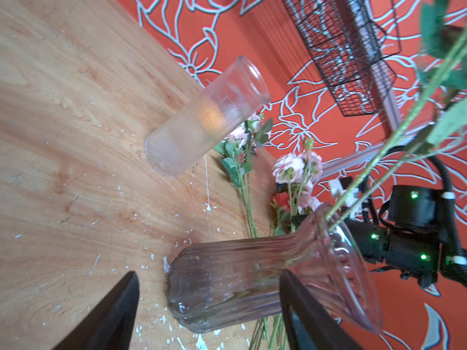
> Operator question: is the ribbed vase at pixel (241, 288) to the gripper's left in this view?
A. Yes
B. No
B
